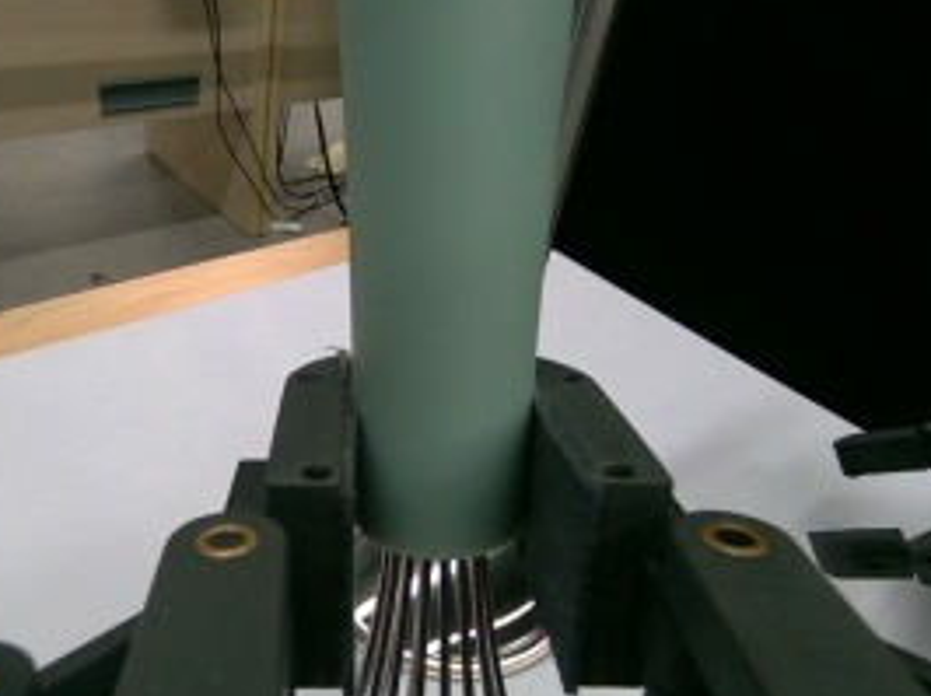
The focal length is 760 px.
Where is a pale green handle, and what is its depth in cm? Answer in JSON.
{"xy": [453, 22], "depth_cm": 7.2}
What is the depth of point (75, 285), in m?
1.591
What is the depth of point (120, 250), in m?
1.720
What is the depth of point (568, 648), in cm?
8.2
